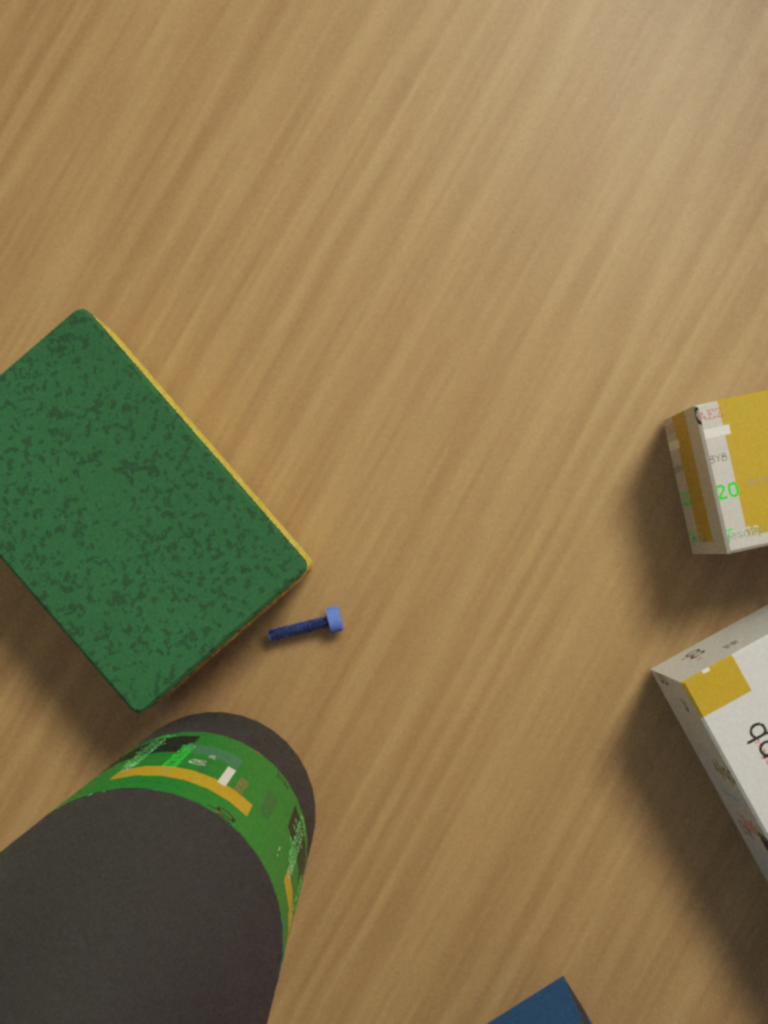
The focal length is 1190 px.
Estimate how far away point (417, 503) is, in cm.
35.4
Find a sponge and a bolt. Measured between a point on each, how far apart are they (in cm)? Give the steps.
Sponge: at (129, 515), depth ~ 32.1 cm
Bolt: at (309, 626), depth ~ 34.8 cm
Offset in the image plane ~ 5.7 cm
Depth offset = 34.8 - 32.1 = 2.7 cm
Total distance = sqrt(offset in the image plane**2 + depth offset**2) = sqrt(5.7**2 + 2.7**2) = 6.3 cm
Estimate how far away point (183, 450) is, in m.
0.322
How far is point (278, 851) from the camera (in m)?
0.256
